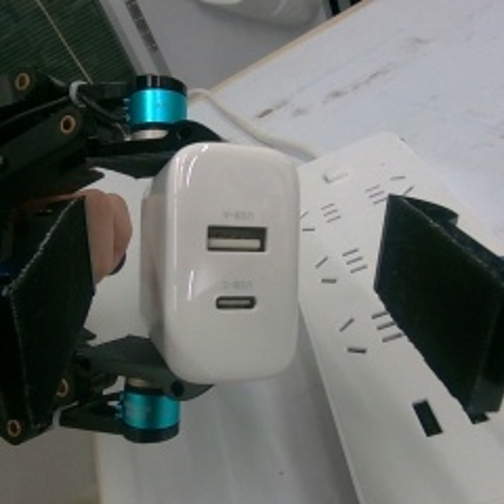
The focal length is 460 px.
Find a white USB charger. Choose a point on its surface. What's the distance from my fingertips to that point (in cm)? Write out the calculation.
Where the fingertips would meet: at (235, 277), depth ≈ 11.2 cm
White USB charger: at (223, 261), depth ≈ 8.3 cm
Forward = object depth − fingertip depth = 8.3 − 11.2 = -2.9 cm
Right of the fingertips ≈ -0.4 cm
Down from the fingertips ≈ -0.5 cm
Straight-line distance = √(forward² + right² + down²) = √((-2.9)² + (-0.4)² + (-0.5)²) = 3.0 cm
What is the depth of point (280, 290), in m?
0.085
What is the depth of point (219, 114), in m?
0.508
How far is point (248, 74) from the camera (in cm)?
56.9
